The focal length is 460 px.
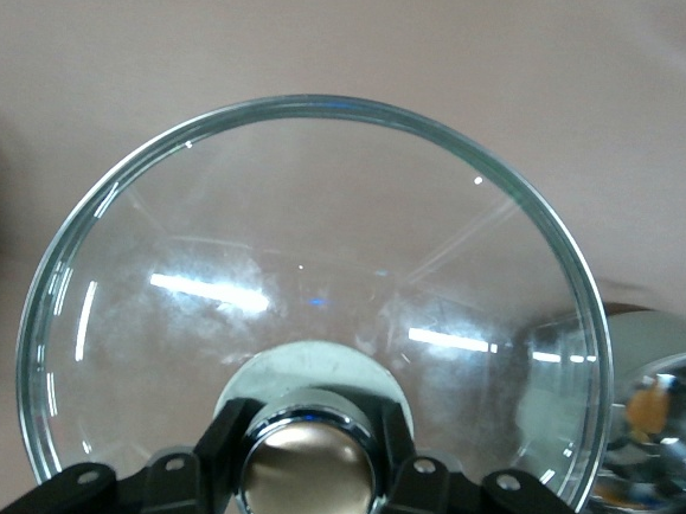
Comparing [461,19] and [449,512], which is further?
[461,19]

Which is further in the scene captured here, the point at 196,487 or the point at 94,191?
the point at 94,191

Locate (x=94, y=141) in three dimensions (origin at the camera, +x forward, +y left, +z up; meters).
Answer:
(0.509, 0.277, 0.128)

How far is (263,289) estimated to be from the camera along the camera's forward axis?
0.775 ft

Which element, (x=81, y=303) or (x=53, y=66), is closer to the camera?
(x=81, y=303)

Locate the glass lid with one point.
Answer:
(314, 275)

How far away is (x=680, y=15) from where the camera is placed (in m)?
0.464

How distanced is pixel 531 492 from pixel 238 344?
151mm

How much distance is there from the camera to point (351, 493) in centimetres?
12.7

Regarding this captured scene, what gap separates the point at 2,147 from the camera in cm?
51.4

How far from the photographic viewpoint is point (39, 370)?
7.22 inches

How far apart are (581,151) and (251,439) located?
483mm

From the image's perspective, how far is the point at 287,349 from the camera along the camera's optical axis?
15.3cm

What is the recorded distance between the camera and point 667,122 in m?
0.479

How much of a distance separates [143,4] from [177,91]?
94 millimetres

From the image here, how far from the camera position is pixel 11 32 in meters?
0.495

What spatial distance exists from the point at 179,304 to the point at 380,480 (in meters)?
0.122

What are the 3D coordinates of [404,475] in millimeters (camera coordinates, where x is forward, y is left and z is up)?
(110, -15, -53)
